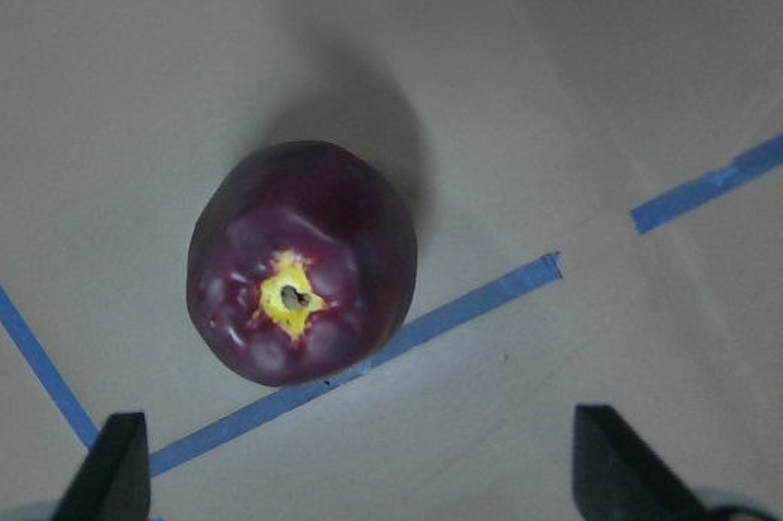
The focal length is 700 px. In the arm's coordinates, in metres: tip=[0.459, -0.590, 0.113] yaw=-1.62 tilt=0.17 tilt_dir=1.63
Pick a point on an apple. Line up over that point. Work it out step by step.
Apple: at (303, 255)
Spot straight below the gripper: (371, 350)
Gap right in the picture ≈ -0.018 m
Gap up in the picture ≈ 0.030 m
Picture right, in the arm's axes = (cos(yaw), sin(yaw)) = (cos(-1.62), sin(-1.62)) = (-0.049, -0.999)
Picture up, in the arm's axes = (-sin(yaw), cos(yaw)) = (0.999, -0.049)
Move = gap right · picture right + gap up · picture up = -0.018 · (-0.049, -0.999) + 0.030 · (0.999, -0.049) = (0.031, 0.017) m
New position = tip + move = (0.459, -0.590) + (0.031, 0.017) = (0.490, -0.573) m
Distance to move = √(0.031² + 0.017²) = 0.035 m
Lined up already (within 0.02 m)? 0.035 ≥ 0.02, so no
